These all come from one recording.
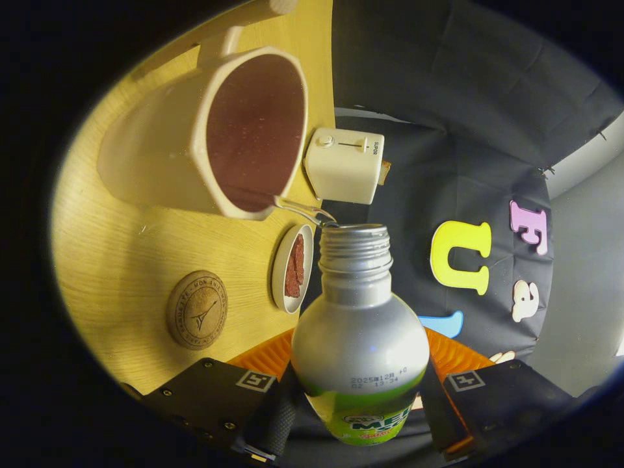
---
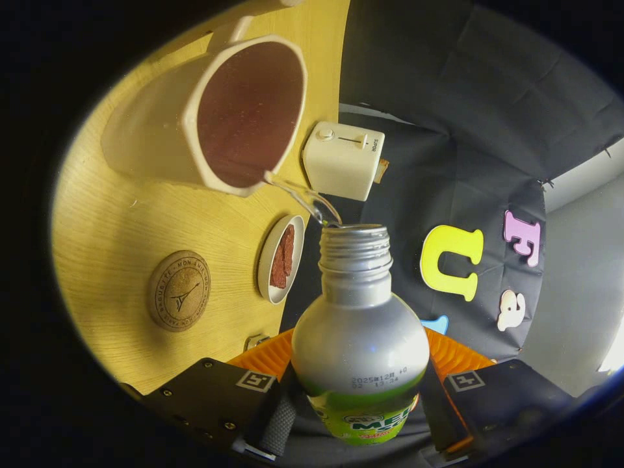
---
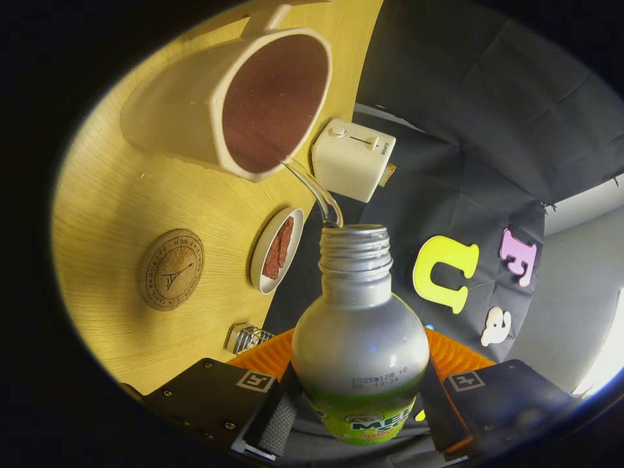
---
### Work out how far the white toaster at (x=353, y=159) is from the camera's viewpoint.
The white toaster at (x=353, y=159) is at a depth of 41.9 centimeters.

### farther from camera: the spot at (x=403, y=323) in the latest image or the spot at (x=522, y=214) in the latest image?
Of the pair the spot at (x=403, y=323) in the latest image and the spot at (x=522, y=214) in the latest image, the one farther out is the spot at (x=522, y=214) in the latest image.

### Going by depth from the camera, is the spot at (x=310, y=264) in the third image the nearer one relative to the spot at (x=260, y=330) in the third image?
No

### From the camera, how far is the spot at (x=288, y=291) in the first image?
The spot at (x=288, y=291) in the first image has a depth from the camera of 40.3 centimeters.

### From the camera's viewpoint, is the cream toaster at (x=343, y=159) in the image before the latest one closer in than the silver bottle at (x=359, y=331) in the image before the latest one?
No

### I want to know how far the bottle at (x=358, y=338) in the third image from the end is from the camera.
The estimated depth of the bottle at (x=358, y=338) in the third image from the end from the camera is 7.3 centimeters.

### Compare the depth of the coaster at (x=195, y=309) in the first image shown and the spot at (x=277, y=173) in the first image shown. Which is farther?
As for the coaster at (x=195, y=309) in the first image shown and the spot at (x=277, y=173) in the first image shown, the farther away is the coaster at (x=195, y=309) in the first image shown.

